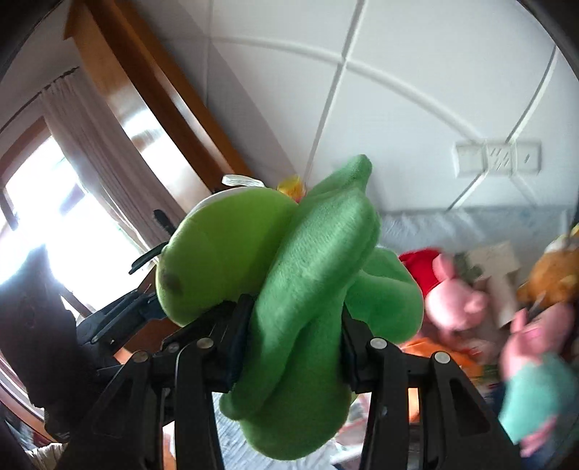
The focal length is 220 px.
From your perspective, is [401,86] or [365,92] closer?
[401,86]

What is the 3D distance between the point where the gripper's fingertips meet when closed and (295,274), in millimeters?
49

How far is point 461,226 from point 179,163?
0.884 meters

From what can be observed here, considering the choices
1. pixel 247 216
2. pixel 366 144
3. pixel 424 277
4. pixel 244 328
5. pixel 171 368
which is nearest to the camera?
pixel 171 368

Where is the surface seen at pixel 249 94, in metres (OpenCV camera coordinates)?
(-0.115, -0.431, 0.532)

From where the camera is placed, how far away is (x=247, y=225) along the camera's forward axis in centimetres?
11.5

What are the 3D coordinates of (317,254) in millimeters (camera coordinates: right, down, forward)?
(11, 4, 85)

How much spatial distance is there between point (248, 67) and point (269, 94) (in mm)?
104

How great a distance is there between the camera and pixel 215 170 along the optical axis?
69.6cm

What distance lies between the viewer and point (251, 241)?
11.5cm

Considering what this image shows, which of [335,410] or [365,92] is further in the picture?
[365,92]

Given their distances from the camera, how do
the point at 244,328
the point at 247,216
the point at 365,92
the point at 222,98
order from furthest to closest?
the point at 222,98
the point at 365,92
the point at 247,216
the point at 244,328

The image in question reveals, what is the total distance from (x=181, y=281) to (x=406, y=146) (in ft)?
1.788

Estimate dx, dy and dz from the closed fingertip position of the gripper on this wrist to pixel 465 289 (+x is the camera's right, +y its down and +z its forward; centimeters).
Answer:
(27.0, 3.3, 12.9)

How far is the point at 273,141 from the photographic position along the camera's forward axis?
634 millimetres

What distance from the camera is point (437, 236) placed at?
0.453m

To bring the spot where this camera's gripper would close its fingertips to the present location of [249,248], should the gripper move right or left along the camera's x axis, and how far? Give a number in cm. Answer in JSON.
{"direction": "left", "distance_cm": 2.2}

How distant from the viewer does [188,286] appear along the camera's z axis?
103mm

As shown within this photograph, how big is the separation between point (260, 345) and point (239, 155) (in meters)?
0.767

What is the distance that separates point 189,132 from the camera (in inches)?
24.21

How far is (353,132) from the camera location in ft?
1.624

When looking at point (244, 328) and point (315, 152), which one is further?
point (315, 152)

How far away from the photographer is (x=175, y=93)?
1.664ft

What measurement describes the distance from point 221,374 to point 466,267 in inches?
17.39

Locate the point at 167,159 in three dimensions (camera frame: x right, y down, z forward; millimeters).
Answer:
(-454, -316, 698)

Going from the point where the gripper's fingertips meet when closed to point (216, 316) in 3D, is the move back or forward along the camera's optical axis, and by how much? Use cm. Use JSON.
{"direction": "back", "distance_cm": 2.6}

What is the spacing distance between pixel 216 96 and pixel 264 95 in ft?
0.611
